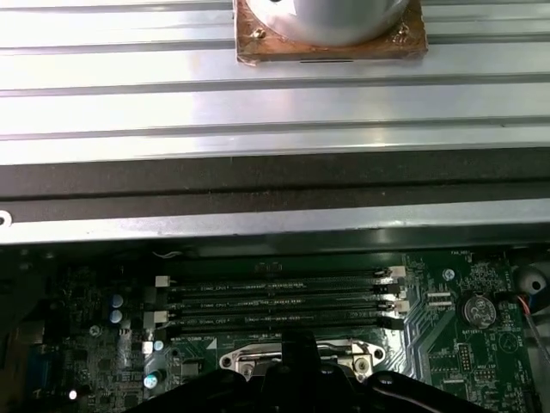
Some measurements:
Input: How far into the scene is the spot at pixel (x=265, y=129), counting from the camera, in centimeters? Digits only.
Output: 26.8
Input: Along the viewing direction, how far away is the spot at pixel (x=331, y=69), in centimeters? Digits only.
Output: 28.0
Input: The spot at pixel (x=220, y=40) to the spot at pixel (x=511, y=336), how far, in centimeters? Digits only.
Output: 30.7
